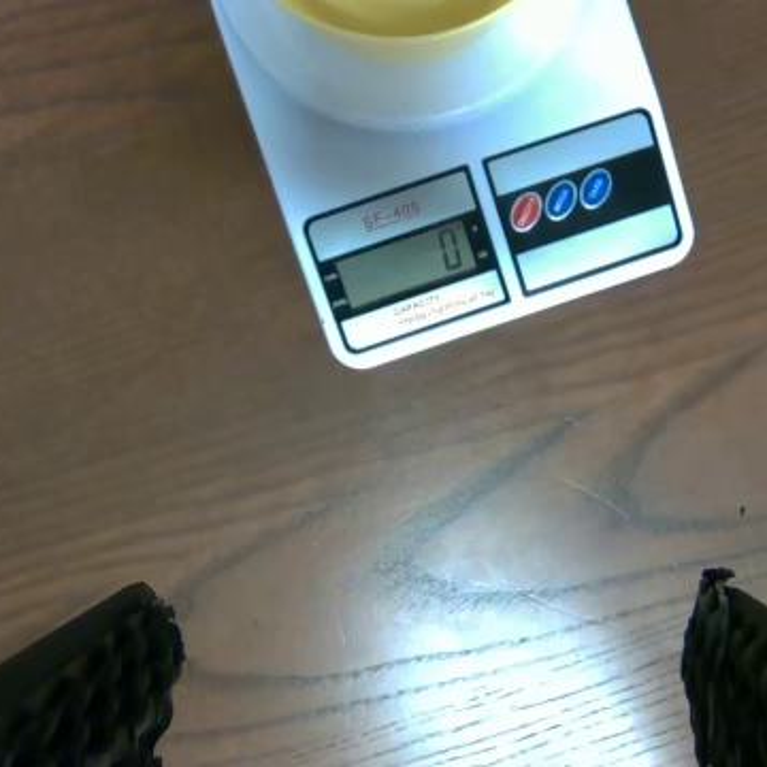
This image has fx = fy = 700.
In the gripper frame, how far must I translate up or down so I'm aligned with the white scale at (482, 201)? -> Up by 0.7 inches
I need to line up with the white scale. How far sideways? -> Right by 0.8 inches
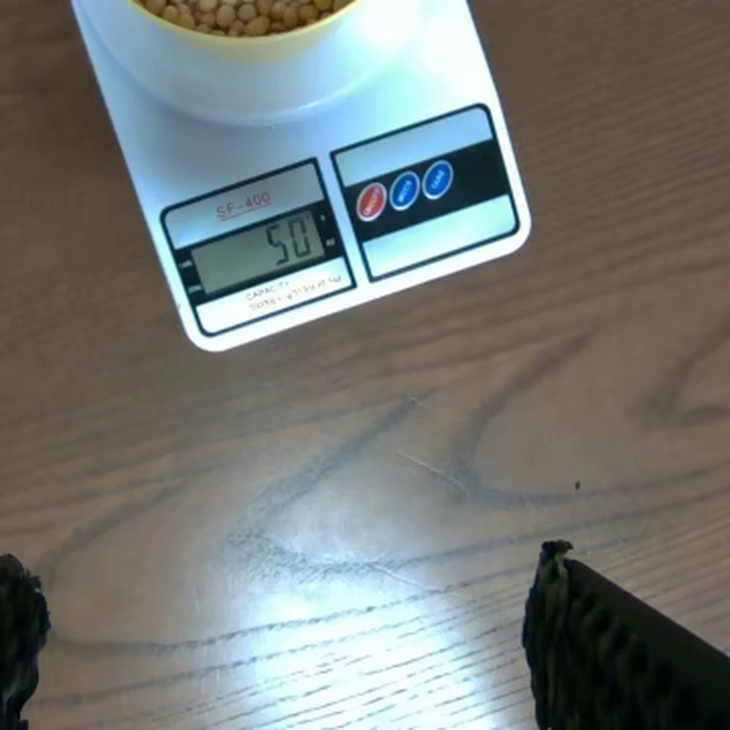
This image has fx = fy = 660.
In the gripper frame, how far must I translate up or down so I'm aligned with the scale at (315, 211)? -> Up by 0.4 inches
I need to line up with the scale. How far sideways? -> Right by 0.5 inches
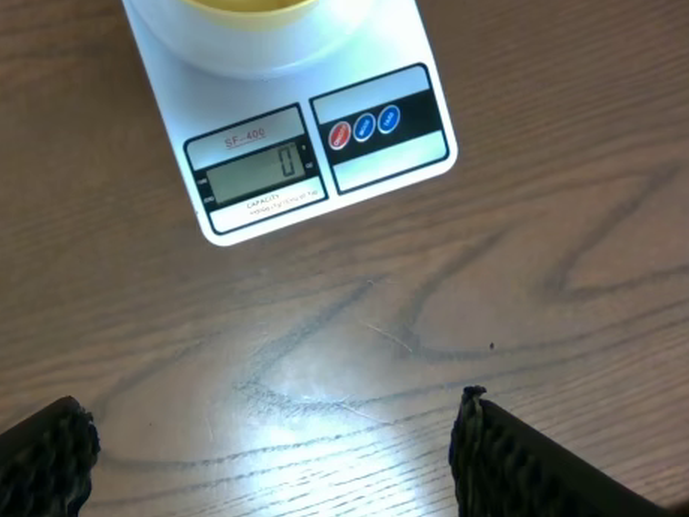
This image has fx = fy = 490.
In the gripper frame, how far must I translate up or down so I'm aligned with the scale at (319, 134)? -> Up by 0.6 inches
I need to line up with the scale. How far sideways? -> Right by 1.0 inches
